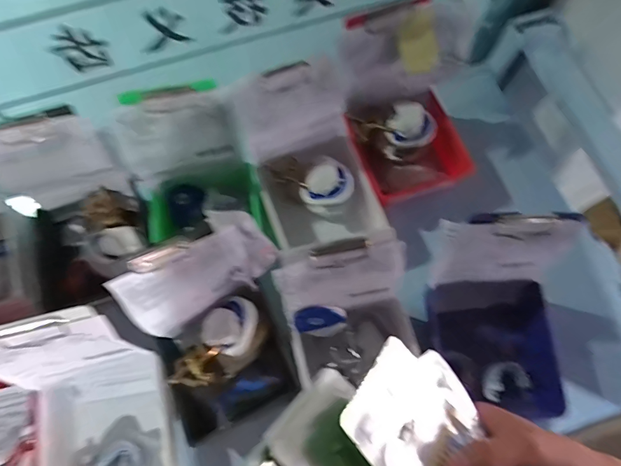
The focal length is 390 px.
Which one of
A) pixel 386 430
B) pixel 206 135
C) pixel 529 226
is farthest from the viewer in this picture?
pixel 206 135

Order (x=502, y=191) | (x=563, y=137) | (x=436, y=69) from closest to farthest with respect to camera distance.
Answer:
(x=436, y=69) → (x=502, y=191) → (x=563, y=137)

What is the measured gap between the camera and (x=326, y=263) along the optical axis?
0.416 meters

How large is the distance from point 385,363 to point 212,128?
364 millimetres

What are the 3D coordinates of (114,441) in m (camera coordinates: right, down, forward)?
(-0.260, 0.277, 0.513)

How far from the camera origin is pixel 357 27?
50.0 centimetres

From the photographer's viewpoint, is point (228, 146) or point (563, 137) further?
point (563, 137)

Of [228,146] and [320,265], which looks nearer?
[320,265]

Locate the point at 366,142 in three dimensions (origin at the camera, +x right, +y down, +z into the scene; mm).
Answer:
(89, -143, 608)

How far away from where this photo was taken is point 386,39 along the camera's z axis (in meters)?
0.513

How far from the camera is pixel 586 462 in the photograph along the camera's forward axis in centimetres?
28.6

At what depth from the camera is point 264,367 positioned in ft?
1.699

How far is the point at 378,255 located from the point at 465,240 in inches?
3.94

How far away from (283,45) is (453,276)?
15.15 inches

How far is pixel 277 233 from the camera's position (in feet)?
1.835

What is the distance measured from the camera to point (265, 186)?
0.580m

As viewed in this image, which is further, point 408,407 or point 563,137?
point 563,137

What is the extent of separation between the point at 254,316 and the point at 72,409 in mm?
280

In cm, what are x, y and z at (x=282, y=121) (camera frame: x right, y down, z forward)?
(-3.9, -15.2, 52.7)

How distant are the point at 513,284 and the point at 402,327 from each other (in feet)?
0.533

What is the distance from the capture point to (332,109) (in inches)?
21.06

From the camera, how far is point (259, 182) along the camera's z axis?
581 mm

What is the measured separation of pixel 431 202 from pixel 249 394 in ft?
1.202
